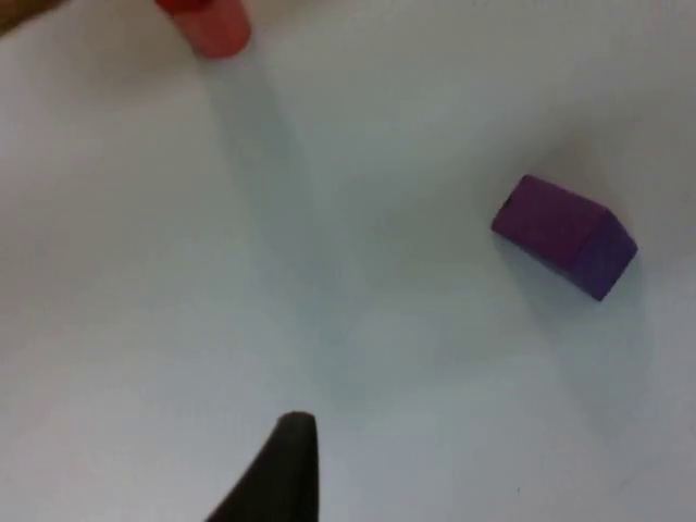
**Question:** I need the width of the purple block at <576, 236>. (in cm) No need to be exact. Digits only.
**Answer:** 3

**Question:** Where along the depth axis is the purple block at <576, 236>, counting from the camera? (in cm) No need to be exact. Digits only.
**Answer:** 25

